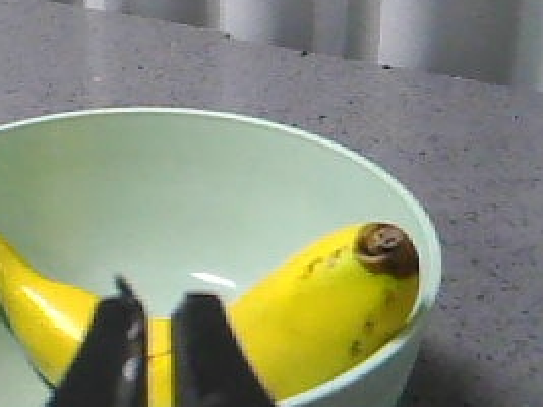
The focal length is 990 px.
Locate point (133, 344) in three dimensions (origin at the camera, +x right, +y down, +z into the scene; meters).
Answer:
(-0.014, 0.014, 0.100)

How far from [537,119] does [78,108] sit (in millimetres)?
294

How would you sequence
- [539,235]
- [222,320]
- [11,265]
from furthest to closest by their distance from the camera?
[539,235] > [11,265] > [222,320]

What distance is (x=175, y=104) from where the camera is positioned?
25.87 inches

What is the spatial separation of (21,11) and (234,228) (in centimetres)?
50.7

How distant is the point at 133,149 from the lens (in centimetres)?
40.8

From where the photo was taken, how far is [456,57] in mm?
731

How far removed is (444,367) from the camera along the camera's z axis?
1.400 ft

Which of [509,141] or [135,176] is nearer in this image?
[135,176]

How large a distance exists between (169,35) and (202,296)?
692 millimetres

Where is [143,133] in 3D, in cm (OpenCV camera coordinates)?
(-5.2, -2.9, 40.7)

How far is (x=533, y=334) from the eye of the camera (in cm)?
45.0

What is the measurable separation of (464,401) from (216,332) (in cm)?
32.2

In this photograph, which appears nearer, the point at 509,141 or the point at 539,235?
the point at 539,235

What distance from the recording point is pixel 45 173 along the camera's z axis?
40.1 cm

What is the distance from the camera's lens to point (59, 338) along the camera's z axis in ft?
1.12

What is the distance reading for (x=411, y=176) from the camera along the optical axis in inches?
22.74

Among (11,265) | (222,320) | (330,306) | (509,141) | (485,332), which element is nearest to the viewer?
(222,320)

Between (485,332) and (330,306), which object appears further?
(485,332)

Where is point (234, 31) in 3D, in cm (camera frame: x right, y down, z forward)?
(-2.8, -13.6, 78.6)

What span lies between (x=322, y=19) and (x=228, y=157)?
38.9cm

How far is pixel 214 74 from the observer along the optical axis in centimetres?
70.8

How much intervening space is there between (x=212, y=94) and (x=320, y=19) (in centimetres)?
13.9
